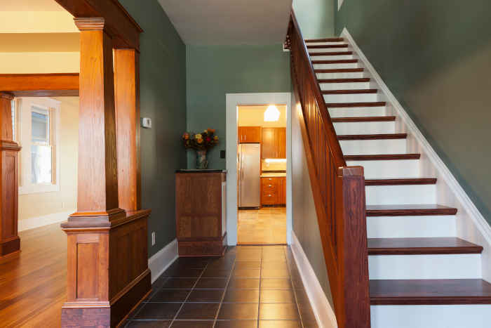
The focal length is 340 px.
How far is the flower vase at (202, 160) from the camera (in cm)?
462.9
